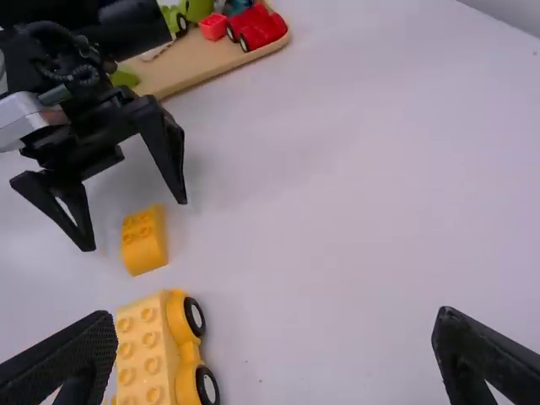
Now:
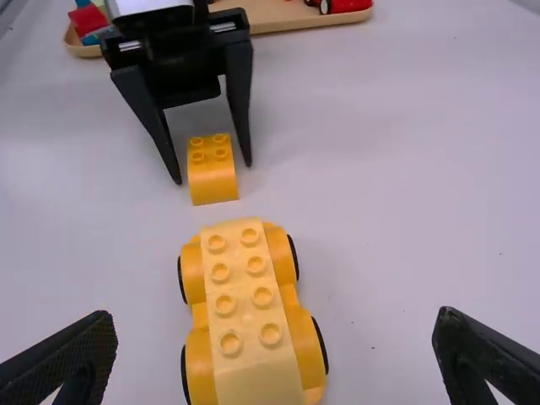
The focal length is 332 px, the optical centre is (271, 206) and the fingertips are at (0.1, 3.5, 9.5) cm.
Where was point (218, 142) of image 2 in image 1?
[143, 219]
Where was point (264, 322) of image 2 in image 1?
[150, 386]
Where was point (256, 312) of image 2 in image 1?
[147, 378]
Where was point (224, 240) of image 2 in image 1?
[129, 322]
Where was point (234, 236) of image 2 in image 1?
[137, 316]
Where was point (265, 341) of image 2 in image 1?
[150, 401]
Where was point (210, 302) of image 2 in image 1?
[117, 375]
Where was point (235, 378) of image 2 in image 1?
out of view
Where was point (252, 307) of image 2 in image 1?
[144, 375]
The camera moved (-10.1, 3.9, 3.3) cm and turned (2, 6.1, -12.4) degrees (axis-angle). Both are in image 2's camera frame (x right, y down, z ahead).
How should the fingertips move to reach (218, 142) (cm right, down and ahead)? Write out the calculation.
Same point in image 1: (143, 219)
Lens distortion: small
With the camera's turn undone = (143, 219) rotated by (-2, -6.1, 12.4) degrees = (100, 198)
Disparity in x = 100 - 218 = -118 px
Pixels from centre = 100 - 271 = -171 px
Depth = (focal length * move right - pixels from centre * move ahead) / disparity = (332 * (-10.1) - (-171) * 3.3) / (-118) = (-3353.2 - (-564.3)) / (-118) = -2788.9 / (-118) = 23.6 cm
Right of the camera = (x - centre x) * depth / focal length = (218 - 271) * 23.6 / 332 = -3.8 cm
Down from the camera = (y - centre y) * depth / focal length = (142 - 206) * 23.6 / 332 = -4.5 cm
From the fingertips = (right, down, depth) - fingertips = (-3.8, -4.5, 23.6) - (0.1, 3.5, 9.5) = (-3.9, -8.0, 14.1) cm
Between the fingers? no
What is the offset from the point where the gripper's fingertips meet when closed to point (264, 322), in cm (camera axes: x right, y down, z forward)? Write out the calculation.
Same point in image 1: (150, 386)
Lens distortion: small
With the camera's turn undone = (150, 386) rotated by (-2, -6.1, 12.4) degrees = (65, 375)
Disparity in x = 65 - 264 = -199 px
Pixels from centre = 65 - 271 = -206 px
Depth = (focal length * move right - pixels from centre * move ahead) / disparity = (332 * (-10.1) - (-206) * 3.3) / (-199) = (-3353.2 - (-679.8)) / (-199) = -2673.4 / (-199) = 13.4 cm
Right of the camera = (x - centre x) * depth / focal length = (264 - 271) * 13.4 / 332 = -0.3 cm
Down from the camera = (y - centre y) * depth / focal length = (322 - 206) * 13.4 / 332 = 4.7 cm
From the fingertips = (right, down, depth) - fingertips = (-0.3, 4.7, 13.4) - (0.1, 3.5, 9.5) = (-0.4, 1.2, 3.9) cm
Between the fingers? no
